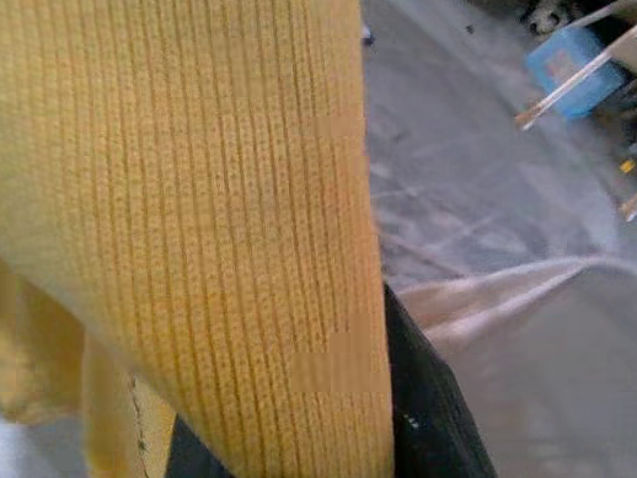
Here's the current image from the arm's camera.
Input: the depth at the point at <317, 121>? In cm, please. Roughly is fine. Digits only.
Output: 6
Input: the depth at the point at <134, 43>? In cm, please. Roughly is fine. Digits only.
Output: 6
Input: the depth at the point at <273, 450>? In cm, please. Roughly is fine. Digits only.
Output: 6
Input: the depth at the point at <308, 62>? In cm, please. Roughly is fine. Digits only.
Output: 6
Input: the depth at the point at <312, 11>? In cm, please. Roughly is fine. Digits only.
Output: 6
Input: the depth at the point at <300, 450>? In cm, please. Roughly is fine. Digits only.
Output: 6
